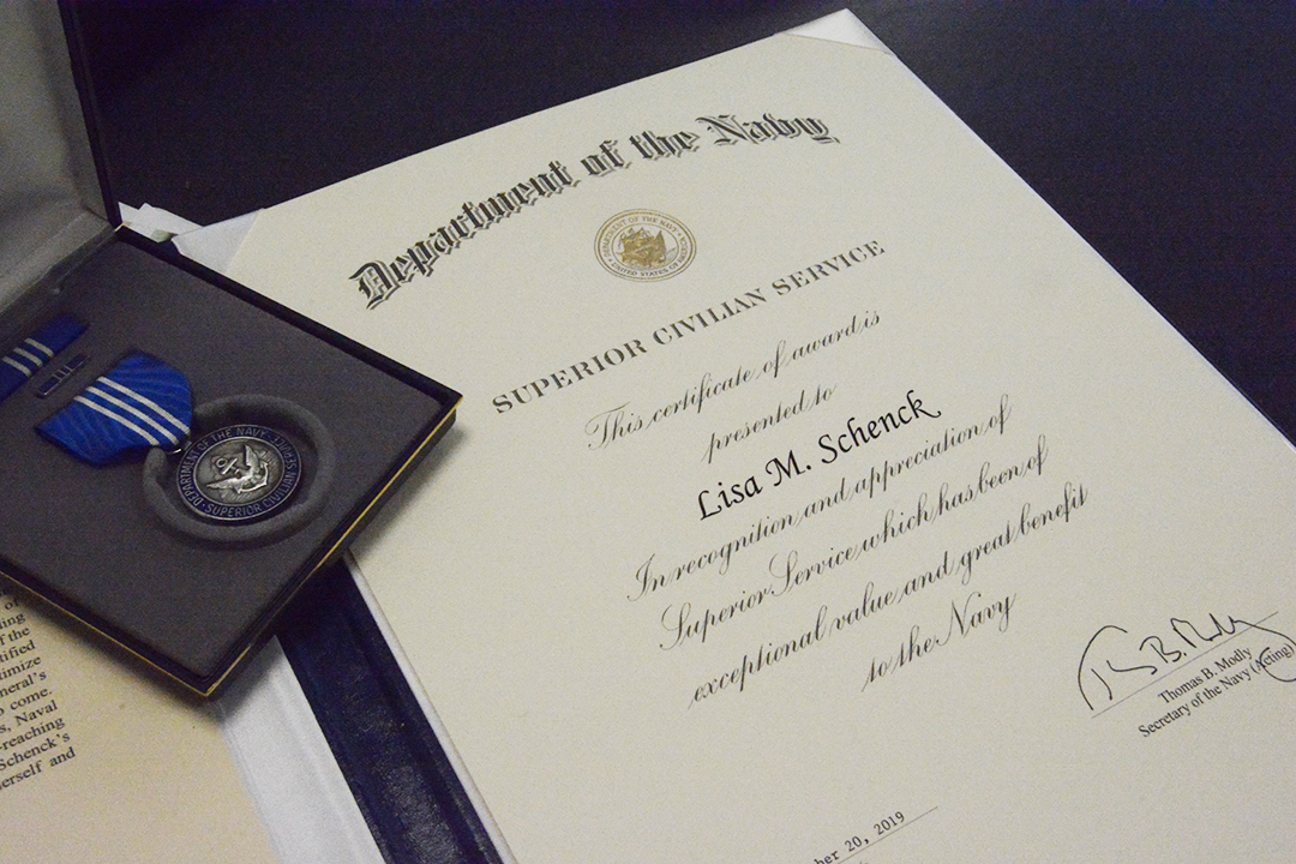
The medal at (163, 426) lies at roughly 416 millimeters from the camera.
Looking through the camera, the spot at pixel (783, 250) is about 489 millimeters away.
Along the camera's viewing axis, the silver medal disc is 416 millimeters out.
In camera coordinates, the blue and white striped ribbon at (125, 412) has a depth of 417 millimeters.
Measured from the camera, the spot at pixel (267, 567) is 404 millimeters away.
